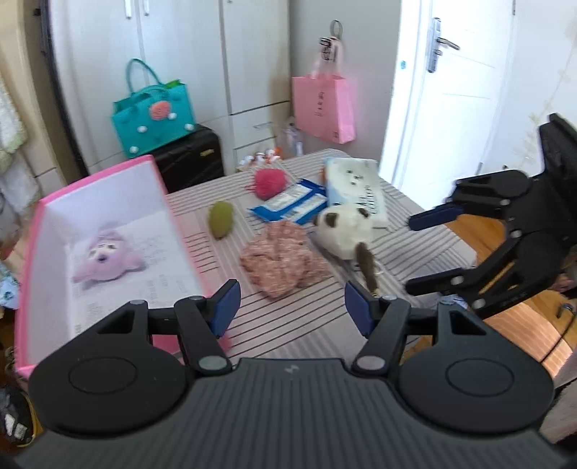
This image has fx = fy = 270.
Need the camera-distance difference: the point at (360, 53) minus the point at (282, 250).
Around 497 millimetres

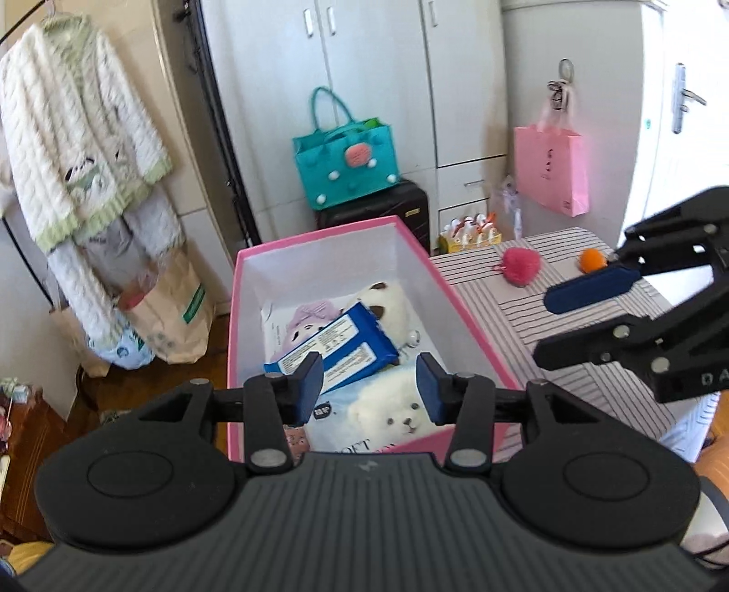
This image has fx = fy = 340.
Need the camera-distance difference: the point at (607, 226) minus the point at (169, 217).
Around -230 millimetres

